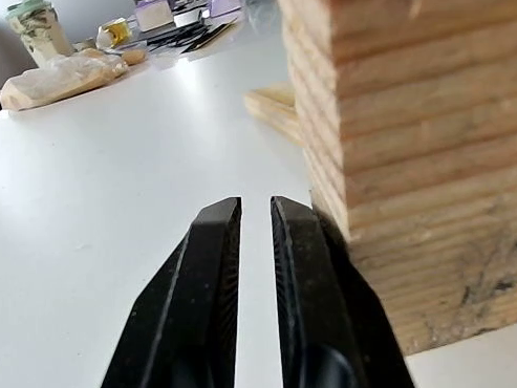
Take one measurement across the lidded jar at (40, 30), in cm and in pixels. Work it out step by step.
True size ≈ 7.5 cm
Edges: (21, 40), (58, 22)
Size in the image = √((58 − 21)² + (40 − 22)²) = 41 px
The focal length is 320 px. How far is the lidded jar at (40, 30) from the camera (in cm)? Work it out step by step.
Distance = focal length × true size ÷ size in the image = 320 × 7.5 ÷ 41 = 58.5 cm
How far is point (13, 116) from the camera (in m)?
0.515
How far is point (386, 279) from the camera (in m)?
0.077
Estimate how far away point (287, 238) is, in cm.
7.3
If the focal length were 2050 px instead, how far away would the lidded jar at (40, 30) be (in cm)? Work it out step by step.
Distance = focal length × true size ÷ size in the image = 2050 × 7.5 ÷ 41 = 375.0 cm
